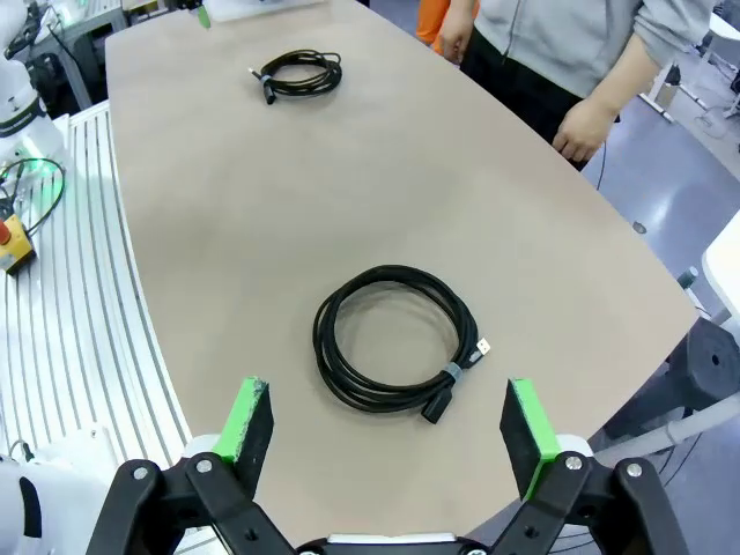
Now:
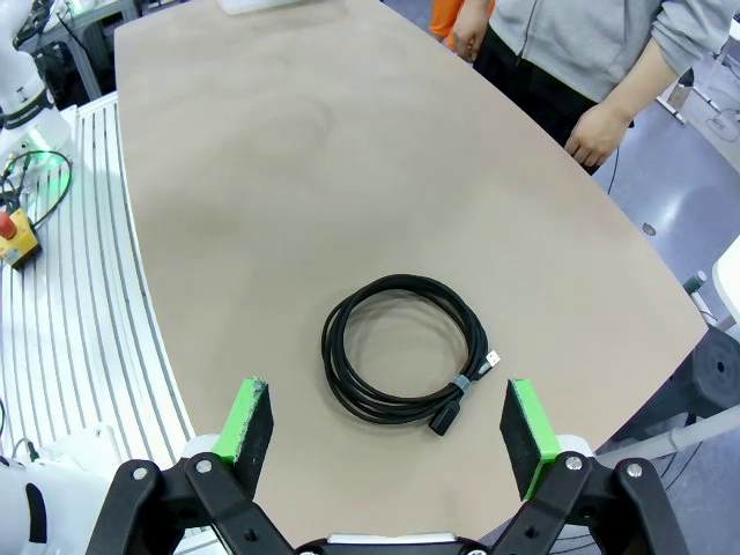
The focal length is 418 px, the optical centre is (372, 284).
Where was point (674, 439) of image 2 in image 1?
[671, 433]
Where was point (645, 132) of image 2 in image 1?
[633, 132]
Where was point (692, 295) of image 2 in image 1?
[685, 291]
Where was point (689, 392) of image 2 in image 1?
[684, 385]
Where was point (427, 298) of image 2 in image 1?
[417, 289]
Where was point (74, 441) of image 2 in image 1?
[69, 442]
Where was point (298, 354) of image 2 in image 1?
[291, 347]
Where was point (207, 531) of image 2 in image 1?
[205, 530]
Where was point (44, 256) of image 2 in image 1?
[38, 261]
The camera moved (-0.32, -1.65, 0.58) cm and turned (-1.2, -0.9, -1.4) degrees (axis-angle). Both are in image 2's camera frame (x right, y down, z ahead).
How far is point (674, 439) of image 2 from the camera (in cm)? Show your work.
Match in image 1: (671, 433)
Lens distortion: too large to triangulate
Depth by eye ≈ 76.6 cm
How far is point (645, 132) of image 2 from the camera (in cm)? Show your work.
Match in image 1: (633, 132)
Lens distortion: too large to triangulate
Depth by eye ≈ 212.9 cm
